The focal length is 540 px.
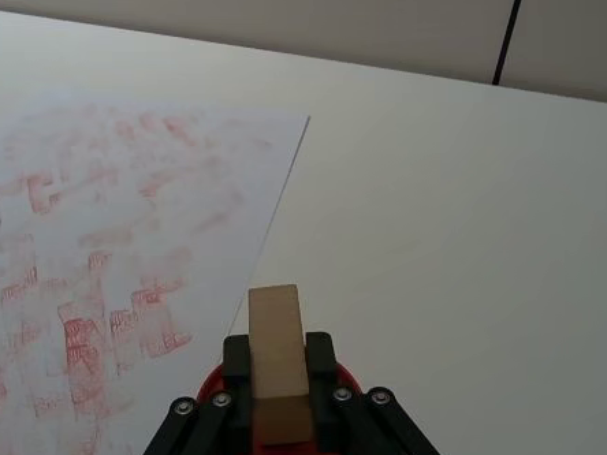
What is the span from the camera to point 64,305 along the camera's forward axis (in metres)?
0.244

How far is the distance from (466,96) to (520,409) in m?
0.247

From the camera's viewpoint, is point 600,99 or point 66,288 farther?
point 600,99

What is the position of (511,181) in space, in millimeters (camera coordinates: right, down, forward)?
(122, -28, 325)

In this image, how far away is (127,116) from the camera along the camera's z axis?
1.203ft

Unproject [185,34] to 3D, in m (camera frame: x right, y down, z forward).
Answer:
(-0.106, -0.174, 0.472)

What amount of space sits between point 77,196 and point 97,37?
22.8 centimetres

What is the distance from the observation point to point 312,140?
0.352 metres

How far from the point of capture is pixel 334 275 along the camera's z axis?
267mm

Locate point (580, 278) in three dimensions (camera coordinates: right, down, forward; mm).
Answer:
(134, 24, 272)

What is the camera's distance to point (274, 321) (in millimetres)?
179

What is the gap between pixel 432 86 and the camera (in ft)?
1.336

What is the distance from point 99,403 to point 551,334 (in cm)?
19.5

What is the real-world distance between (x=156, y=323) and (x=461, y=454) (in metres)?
0.135

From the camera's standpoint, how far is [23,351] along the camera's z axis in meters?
0.223

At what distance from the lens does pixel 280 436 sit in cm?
16.8

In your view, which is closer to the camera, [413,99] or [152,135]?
[152,135]

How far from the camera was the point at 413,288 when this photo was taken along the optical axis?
26.3 cm

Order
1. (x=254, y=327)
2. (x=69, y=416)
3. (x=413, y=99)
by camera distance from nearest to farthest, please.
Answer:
(x=254, y=327) → (x=69, y=416) → (x=413, y=99)

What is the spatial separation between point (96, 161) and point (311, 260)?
154 millimetres

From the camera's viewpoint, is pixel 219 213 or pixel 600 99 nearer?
pixel 219 213

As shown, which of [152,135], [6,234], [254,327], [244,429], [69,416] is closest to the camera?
[244,429]

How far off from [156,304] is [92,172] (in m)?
0.115
